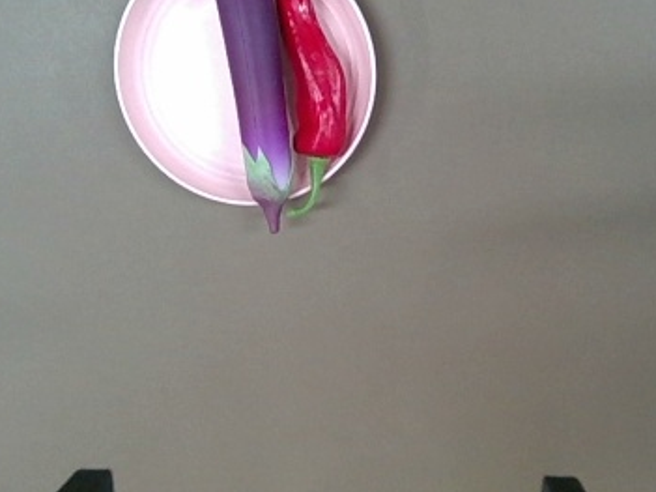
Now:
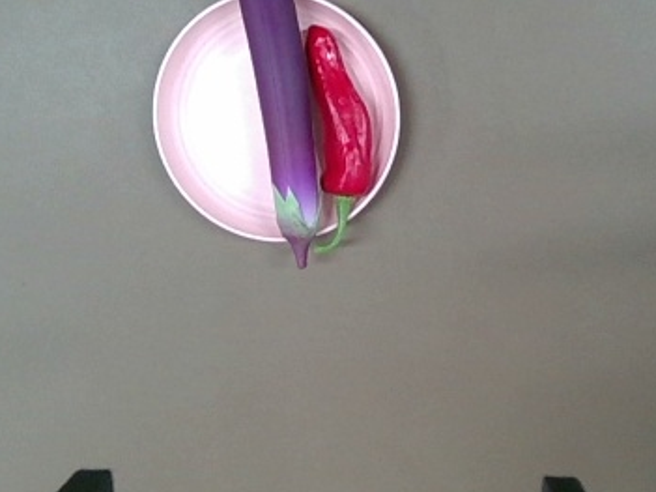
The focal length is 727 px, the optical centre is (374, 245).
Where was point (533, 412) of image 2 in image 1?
[513, 378]
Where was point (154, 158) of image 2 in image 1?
[117, 117]
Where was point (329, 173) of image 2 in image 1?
[302, 133]
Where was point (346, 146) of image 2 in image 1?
[319, 105]
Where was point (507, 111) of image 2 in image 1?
[488, 67]
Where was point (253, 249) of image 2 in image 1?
[223, 213]
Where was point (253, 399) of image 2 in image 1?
[225, 368]
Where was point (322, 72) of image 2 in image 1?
[293, 25]
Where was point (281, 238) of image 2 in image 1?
[252, 201]
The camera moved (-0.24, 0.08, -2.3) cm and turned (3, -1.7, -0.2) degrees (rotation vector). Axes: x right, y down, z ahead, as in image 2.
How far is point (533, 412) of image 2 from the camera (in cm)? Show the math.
In image 1: (513, 378)
Lens distortion: small
Corrected for the turn = (513, 378) rotated by (-3, 1.7, 0.2) degrees = (537, 419)
Parallax in y = 419 - 412 = 7 px, too small to triangulate
Estimated depth ≈ 64.6 cm
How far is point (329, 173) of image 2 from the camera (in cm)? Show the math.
In image 1: (302, 133)
Lens distortion: small
Corrected for the turn = (302, 133) rotated by (-3, 1.7, 0.2) degrees = (324, 172)
Parallax in x = 324 - 329 = -5 px, too small to triangulate
Estimated depth ≈ 57.2 cm
